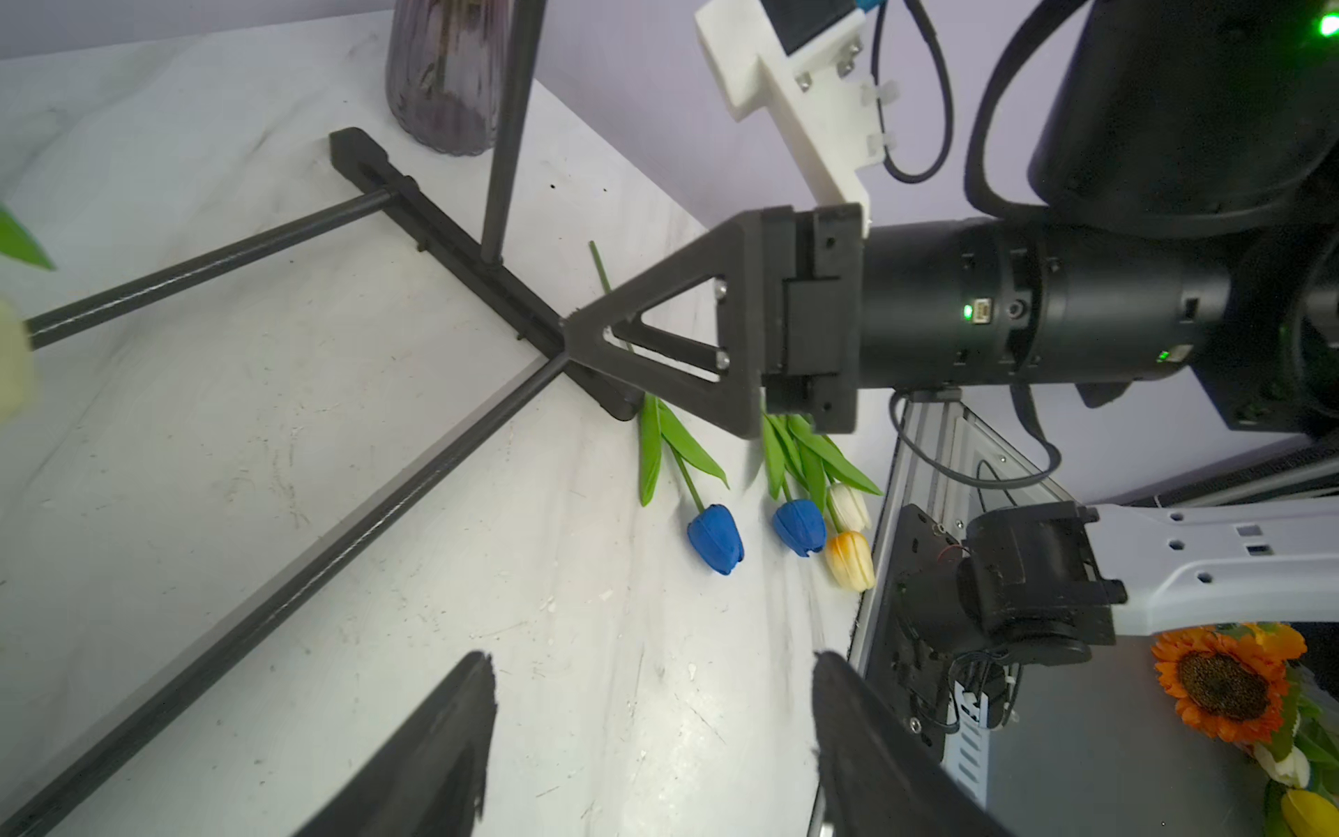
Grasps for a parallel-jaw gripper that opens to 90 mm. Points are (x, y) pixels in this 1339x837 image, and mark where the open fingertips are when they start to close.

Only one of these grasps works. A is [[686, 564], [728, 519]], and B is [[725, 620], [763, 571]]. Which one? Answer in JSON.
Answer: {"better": "A", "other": "misses"}

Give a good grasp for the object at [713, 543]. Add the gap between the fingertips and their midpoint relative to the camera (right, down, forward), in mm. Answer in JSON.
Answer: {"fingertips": [[679, 510], [736, 583]], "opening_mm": 65, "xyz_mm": [36, 94, 352]}

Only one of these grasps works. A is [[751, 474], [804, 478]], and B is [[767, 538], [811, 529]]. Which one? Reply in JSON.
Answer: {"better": "B", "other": "misses"}

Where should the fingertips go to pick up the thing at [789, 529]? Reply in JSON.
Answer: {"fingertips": [[780, 580], [799, 491]]}

